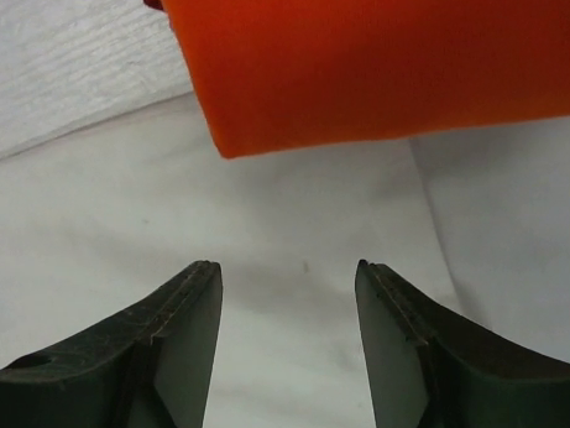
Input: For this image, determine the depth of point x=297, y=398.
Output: Roughly 8.8 in from the viewpoint.
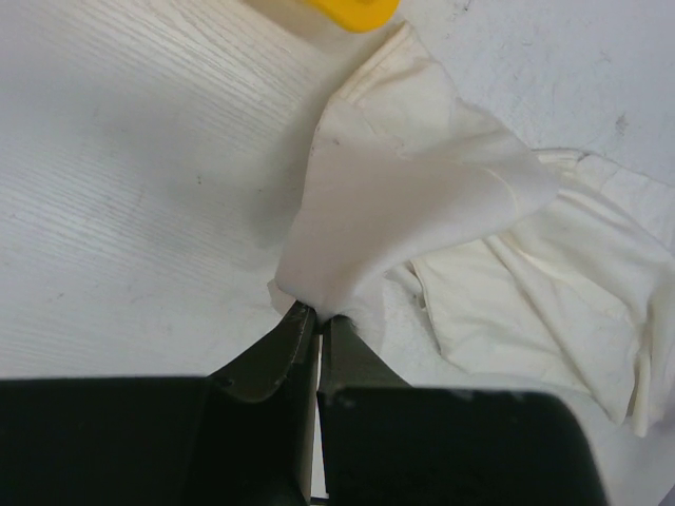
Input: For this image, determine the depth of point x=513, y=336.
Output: Roughly 16.0 in from the viewpoint.
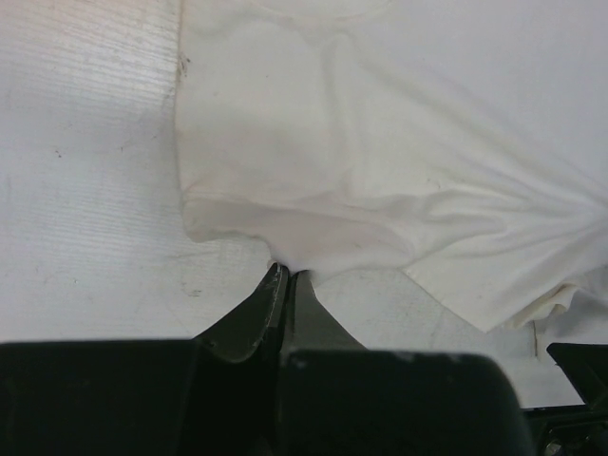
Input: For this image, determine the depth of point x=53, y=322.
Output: Roughly 10.7 in from the viewpoint.
